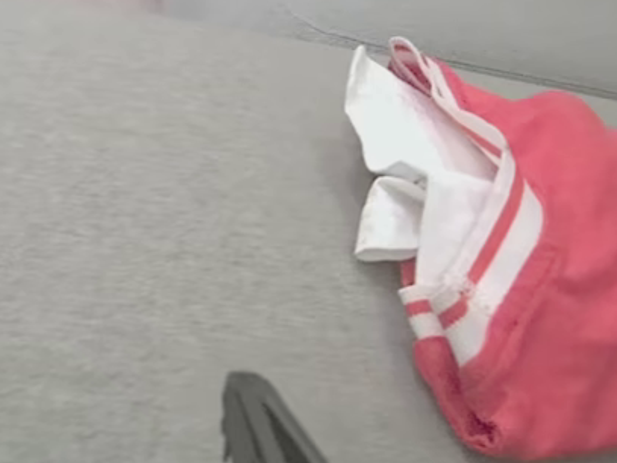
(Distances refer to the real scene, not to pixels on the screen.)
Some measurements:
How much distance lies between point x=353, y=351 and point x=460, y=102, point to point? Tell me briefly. The distance of point x=353, y=351 from point x=460, y=102 is about 11 cm.
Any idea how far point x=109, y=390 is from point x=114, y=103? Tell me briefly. The 3D distance between point x=109, y=390 and point x=114, y=103 comes to 15 cm.
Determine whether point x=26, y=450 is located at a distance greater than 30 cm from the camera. no
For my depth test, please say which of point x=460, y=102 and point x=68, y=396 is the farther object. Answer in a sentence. Between point x=460, y=102 and point x=68, y=396, the greater distance from the camera belongs to point x=460, y=102.
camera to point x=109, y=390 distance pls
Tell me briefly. Point x=109, y=390 sits 17 cm from the camera.
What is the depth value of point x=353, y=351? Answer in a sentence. Relative to the camera, point x=353, y=351 sits at a depth of 20 cm.
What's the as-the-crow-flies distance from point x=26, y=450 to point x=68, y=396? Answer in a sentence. The direct distance between point x=26, y=450 and point x=68, y=396 works out to 2 cm.
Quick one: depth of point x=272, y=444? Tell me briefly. From the lens, point x=272, y=444 is about 9 cm away.
